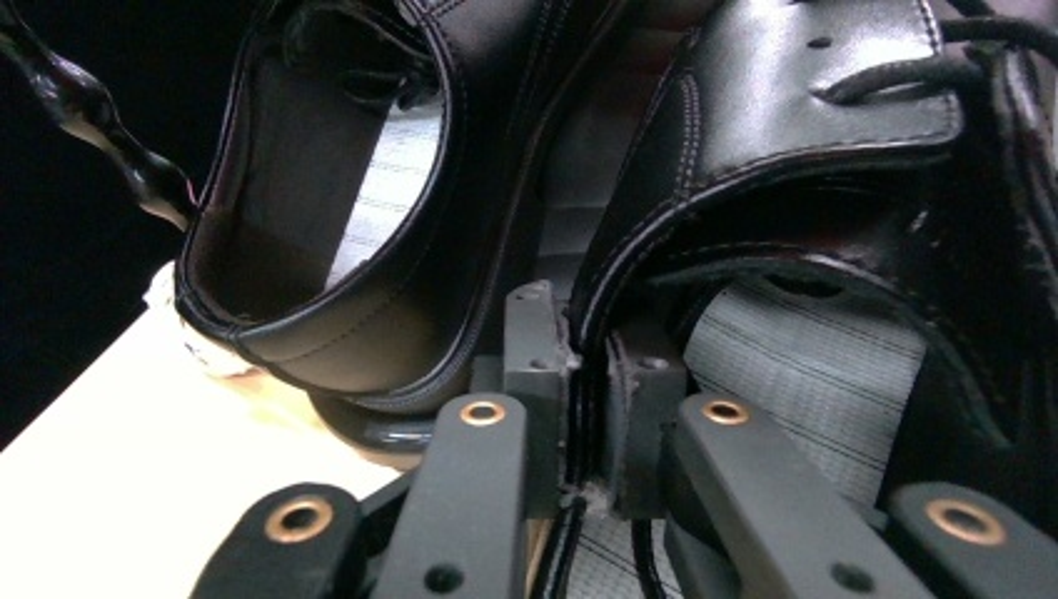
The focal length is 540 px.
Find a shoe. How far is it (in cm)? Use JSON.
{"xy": [368, 328], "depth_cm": 14.3}
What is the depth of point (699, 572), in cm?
6.3
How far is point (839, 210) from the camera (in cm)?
7.9
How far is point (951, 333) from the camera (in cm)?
7.5
